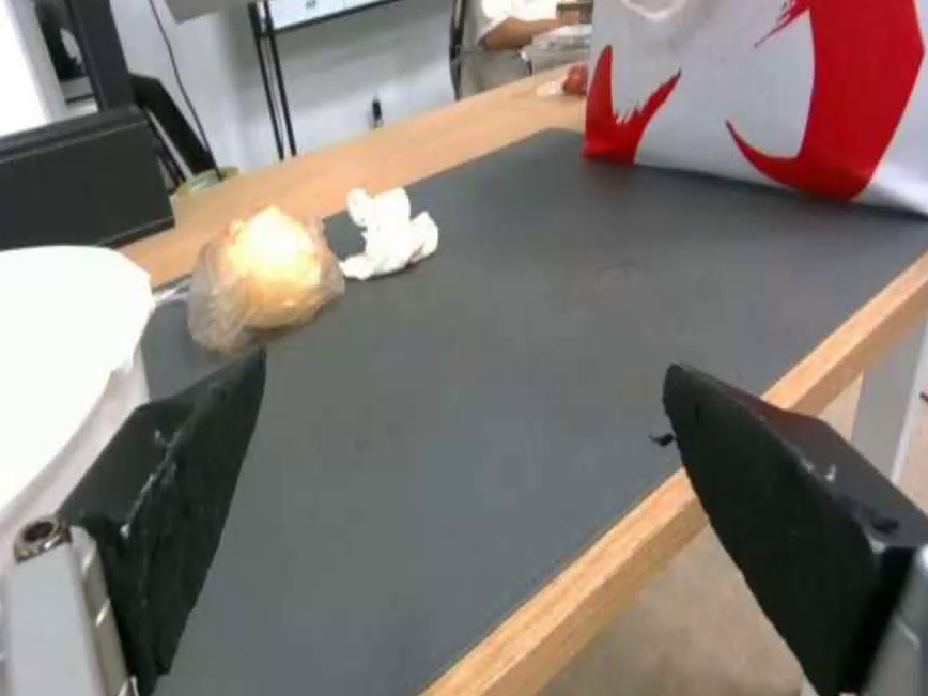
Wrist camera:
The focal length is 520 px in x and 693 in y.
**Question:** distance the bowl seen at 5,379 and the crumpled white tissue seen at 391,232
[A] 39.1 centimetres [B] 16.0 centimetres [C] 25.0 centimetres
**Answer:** [C]

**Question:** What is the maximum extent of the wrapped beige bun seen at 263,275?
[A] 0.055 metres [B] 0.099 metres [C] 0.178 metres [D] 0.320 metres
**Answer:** [B]

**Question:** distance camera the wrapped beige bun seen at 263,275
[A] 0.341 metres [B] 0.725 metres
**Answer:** [A]

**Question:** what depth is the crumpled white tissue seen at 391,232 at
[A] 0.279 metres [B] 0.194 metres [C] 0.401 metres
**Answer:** [C]

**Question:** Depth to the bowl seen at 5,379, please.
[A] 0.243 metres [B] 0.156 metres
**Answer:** [A]

